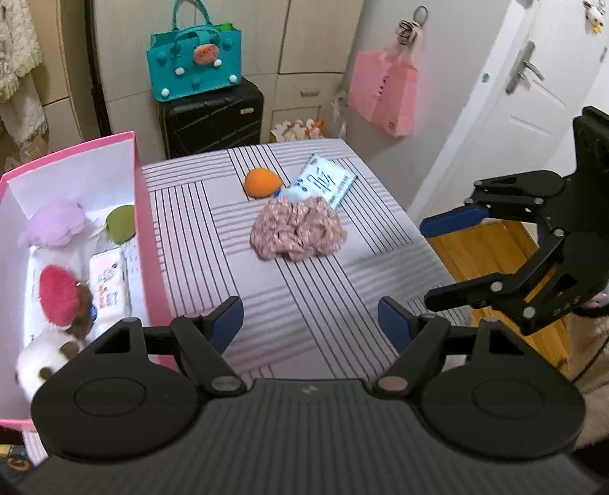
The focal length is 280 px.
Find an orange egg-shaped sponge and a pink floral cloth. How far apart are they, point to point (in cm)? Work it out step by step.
Orange egg-shaped sponge: at (263, 182), depth ≈ 36.1 cm
Pink floral cloth: at (303, 229), depth ≈ 30.9 cm
Offset across the image ≈ 8.1 cm
Depth offset = 36.1 − 30.9 = 5.2 cm
Distance = √(offset across the image² + depth offset²) = √(8.1² + 5.2²) = 9.6 cm
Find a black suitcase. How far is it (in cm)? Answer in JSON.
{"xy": [220, 119], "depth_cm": 83.1}
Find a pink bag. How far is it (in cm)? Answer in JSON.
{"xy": [383, 83], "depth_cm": 89.3}
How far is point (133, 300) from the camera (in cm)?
25.1
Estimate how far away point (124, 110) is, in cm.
79.4
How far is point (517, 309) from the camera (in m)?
0.119
